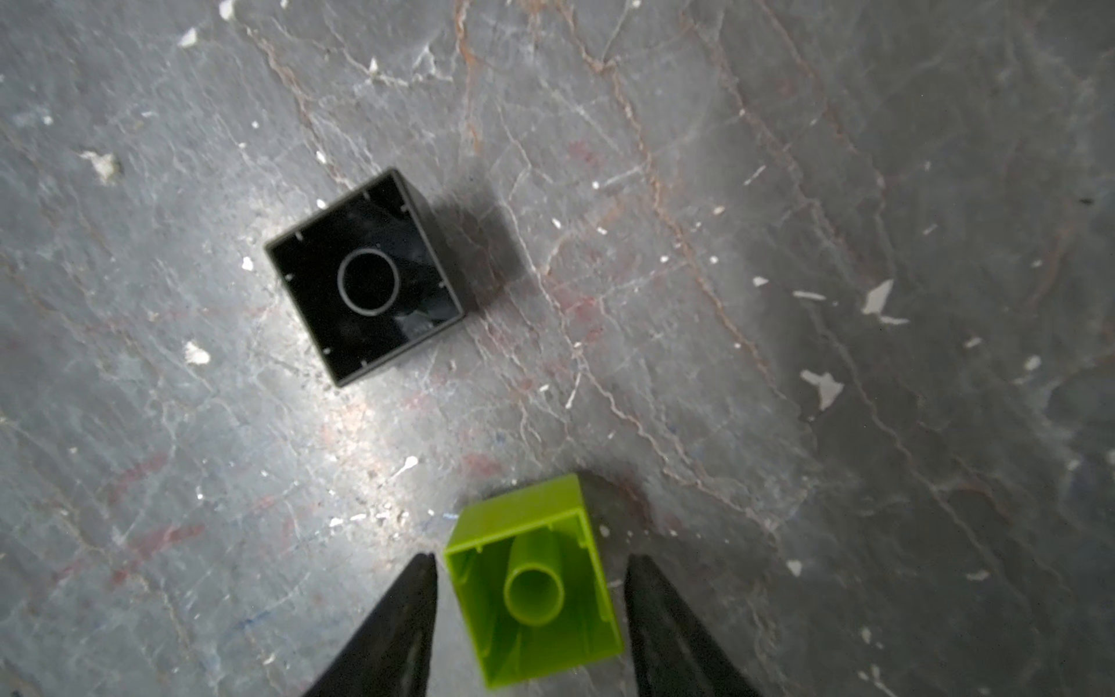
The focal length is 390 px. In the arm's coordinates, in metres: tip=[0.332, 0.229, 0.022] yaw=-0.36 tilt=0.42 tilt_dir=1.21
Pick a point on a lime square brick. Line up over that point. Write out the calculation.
Lime square brick: at (534, 582)
Spot straight below the gripper: (541, 572)
Offset right in the picture ≈ -0.002 m
Offset up in the picture ≈ -0.003 m
Picture right, in the arm's axes = (cos(yaw), sin(yaw)) = (cos(-0.36), sin(-0.36)) = (0.936, -0.352)
Picture up, in the arm's axes = (-sin(yaw), cos(yaw)) = (0.352, 0.936)
Move = offset right · picture right + offset up · picture up = -0.002 · (0.936, -0.352) + (-0.003) · (0.352, 0.936) = (-0.003, -0.002) m
Target = tip + move = (0.332, 0.229) + (-0.003, -0.002) = (0.329, 0.227) m
Length of the move = √((-0.003)² + (-0.002)²) = 0.004 m
Lined up already (within 0.02 m)? 0.004 < 0.02, so yes
